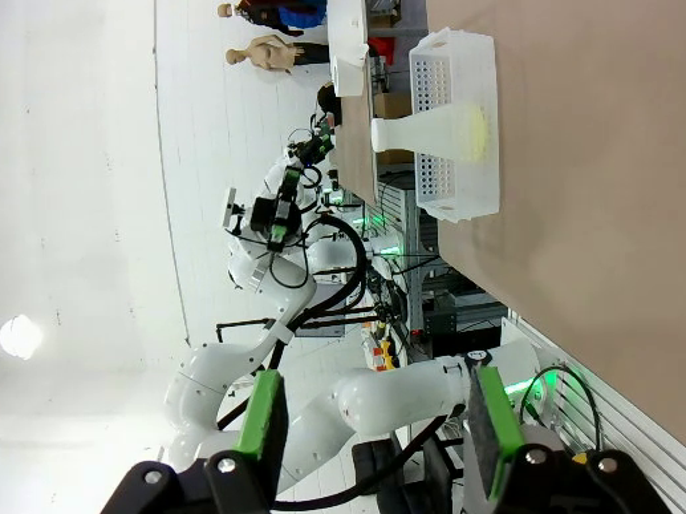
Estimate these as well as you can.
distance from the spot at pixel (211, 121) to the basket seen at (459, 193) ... 4.52 metres.
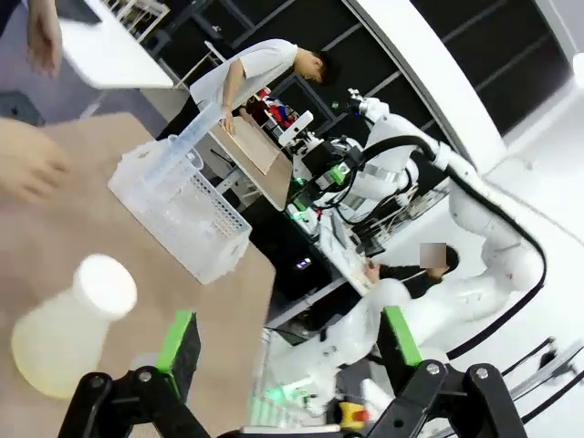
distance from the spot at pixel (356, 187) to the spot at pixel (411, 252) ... 3.64 metres.
